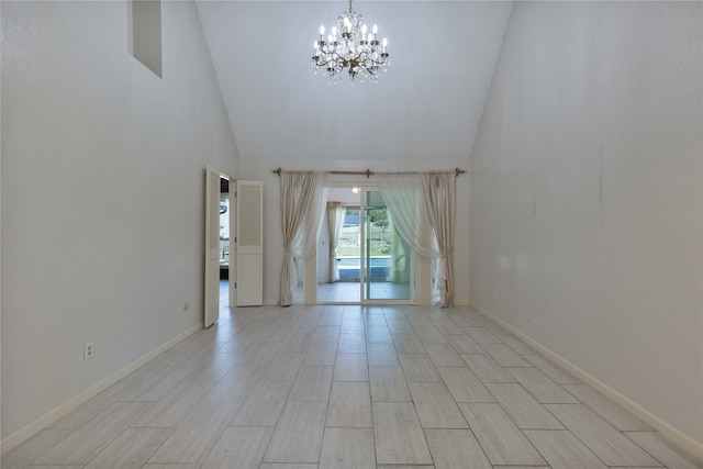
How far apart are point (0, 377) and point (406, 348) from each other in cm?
319

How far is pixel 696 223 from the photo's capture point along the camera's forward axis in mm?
2016

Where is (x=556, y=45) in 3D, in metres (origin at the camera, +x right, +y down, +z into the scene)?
(1.97, -1.81, 3.48)

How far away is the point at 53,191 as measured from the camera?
2303 mm

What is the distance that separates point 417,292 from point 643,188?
4.16m

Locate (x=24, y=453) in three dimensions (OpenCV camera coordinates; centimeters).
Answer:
(-180, 121, 200)

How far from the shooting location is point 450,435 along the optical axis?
2.19 metres

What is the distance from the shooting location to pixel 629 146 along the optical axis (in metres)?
2.52

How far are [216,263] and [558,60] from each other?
462cm

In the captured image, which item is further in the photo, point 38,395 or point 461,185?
point 461,185

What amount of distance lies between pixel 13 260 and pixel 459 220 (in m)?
5.60

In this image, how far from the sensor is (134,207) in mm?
3191

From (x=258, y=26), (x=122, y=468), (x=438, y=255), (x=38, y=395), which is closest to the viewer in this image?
(x=122, y=468)

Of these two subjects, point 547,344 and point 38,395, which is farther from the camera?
point 547,344

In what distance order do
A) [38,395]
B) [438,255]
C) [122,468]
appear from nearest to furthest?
[122,468], [38,395], [438,255]

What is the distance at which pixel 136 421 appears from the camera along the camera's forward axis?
2.36 meters

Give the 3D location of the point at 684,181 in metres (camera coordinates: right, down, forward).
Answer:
(1.93, -0.30, 2.09)

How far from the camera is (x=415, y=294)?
6.29 meters

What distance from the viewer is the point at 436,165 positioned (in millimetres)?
6172

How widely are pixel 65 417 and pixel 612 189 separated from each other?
4129 mm

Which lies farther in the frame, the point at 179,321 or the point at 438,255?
the point at 438,255

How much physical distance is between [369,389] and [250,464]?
1158mm

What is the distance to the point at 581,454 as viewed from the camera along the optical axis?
6.59 ft
